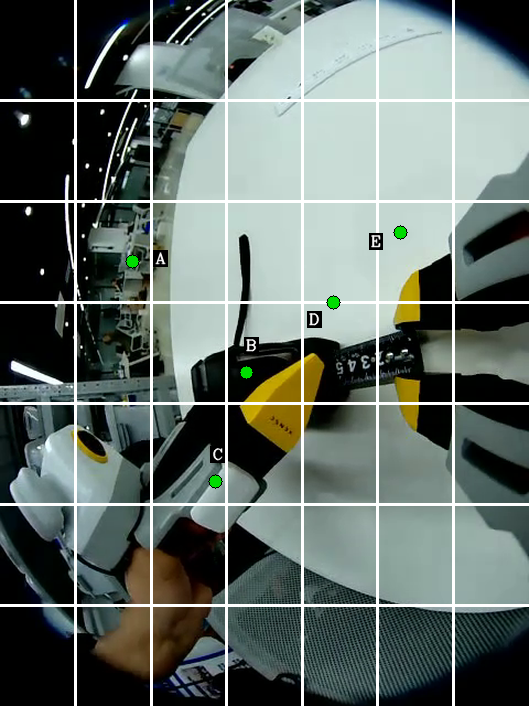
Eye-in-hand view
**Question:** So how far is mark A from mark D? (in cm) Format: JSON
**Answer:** {"result_cm": 490.5}

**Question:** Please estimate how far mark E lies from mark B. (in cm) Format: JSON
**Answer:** {"result_cm": 12.7}

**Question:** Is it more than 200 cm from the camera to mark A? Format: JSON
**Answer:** {"result": true}

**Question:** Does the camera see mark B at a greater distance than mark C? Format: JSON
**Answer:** {"result": true}

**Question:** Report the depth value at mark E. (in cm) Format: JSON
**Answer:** {"result_cm": 12.0}

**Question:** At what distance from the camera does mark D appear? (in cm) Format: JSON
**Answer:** {"result_cm": 16.4}

